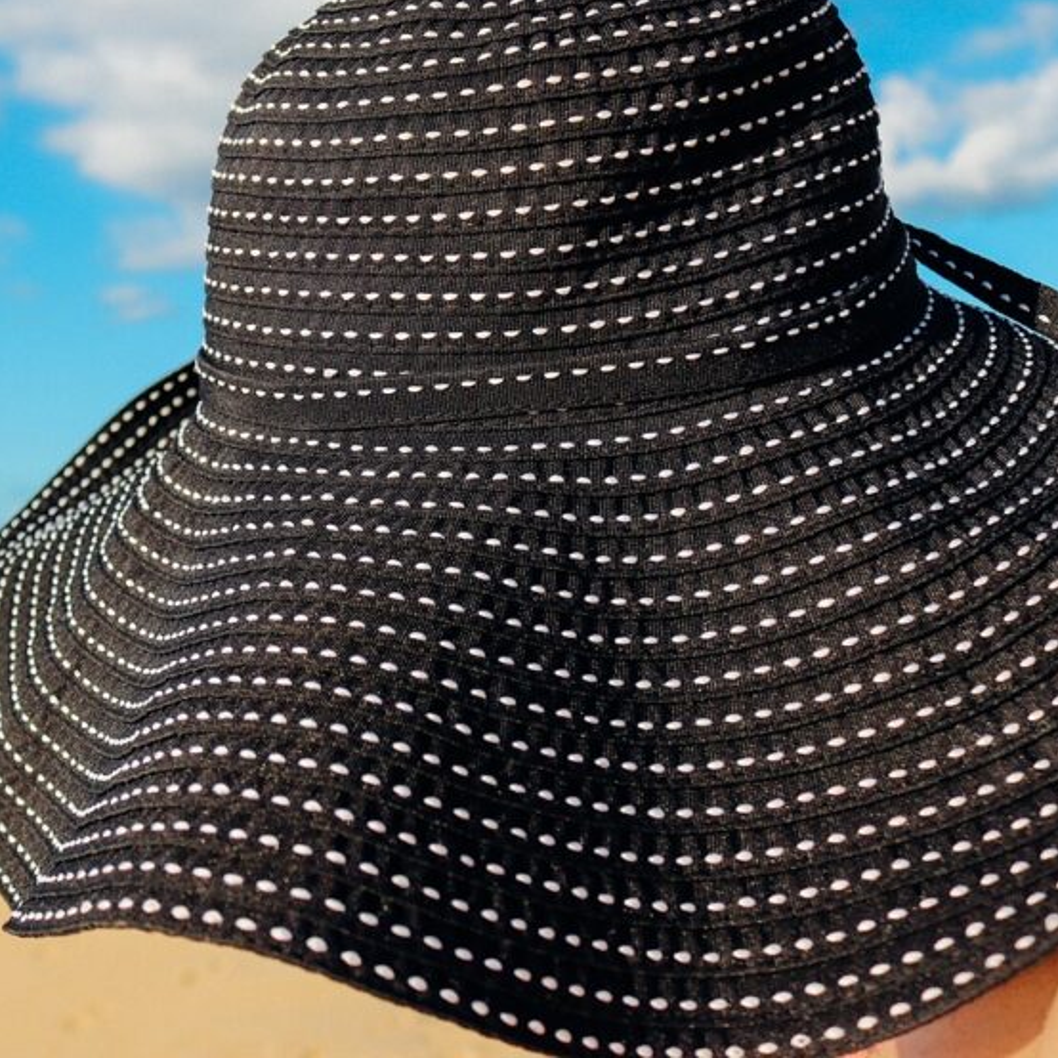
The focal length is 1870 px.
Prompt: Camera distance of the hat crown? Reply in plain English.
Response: Approximately 48.3 cm.

